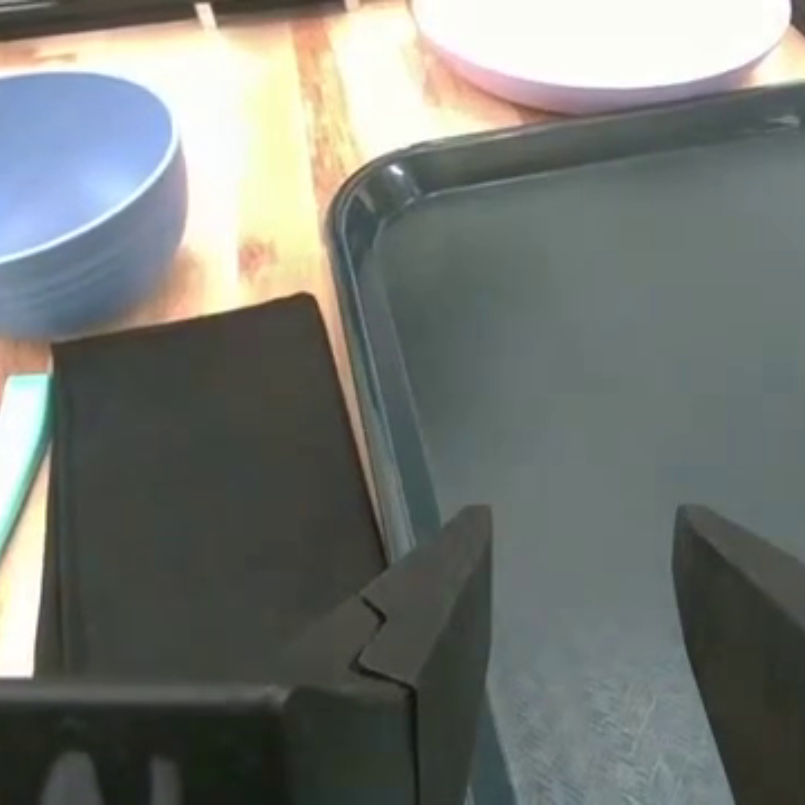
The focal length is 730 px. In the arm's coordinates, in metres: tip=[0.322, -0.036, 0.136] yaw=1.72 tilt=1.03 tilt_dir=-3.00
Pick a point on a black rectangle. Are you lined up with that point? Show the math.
Black rectangle: at (202, 504)
Where the gripper would land if it went straight down: (539, 776)
Offset right in the picture ~ -0.131 m
Offset up in the picture ~ 0.097 m
Picture right, in the arm's axes = (cos(yaw), sin(yaw)) = (cos(1.72), sin(1.72)) = (-0.149, 0.989)
Picture up, in the arm's axes = (-sin(yaw), cos(yaw)) = (-0.989, -0.149)
Move = offset right * picture right + offset up * picture up = -0.131 * (-0.149, 0.989) + 0.097 * (-0.989, -0.149) = (-0.076, -0.144) m
Target = tip + move = (0.322, -0.036) + (-0.076, -0.144) = (0.246, -0.180) m
Distance to move = sqrt((-0.076)**2 + (-0.144)**2) = 0.163 m
Lined up (within 0.02 m)? 0.163 >= 0.02, so no
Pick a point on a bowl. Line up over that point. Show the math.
Bowl: at (1, 188)
Where the gripper would land if it went straight down: (539, 776)
Offset right in the picture ~ -0.271 m
Offset up in the picture ~ 0.264 m
Picture right, in the arm's axes = (cos(yaw), sin(yaw)) = (cos(1.72), sin(1.72)) = (-0.149, 0.989)
Picture up, in the arm's axes = (-sin(yaw), cos(yaw)) = (-0.989, -0.149)
Move = offset right * picture right + offset up * picture up = -0.271 * (-0.149, 0.989) + 0.264 * (-0.989, -0.149) = (-0.221, -0.307) m
Target = tip + move = (0.322, -0.036) + (-0.221, -0.307) = (0.101, -0.343) m
Distance to move = sqrt((-0.221)**2 + (-0.307)**2) = 0.378 m
Lined up before moving (within 0.02 m)? 0.378 >= 0.02, so no
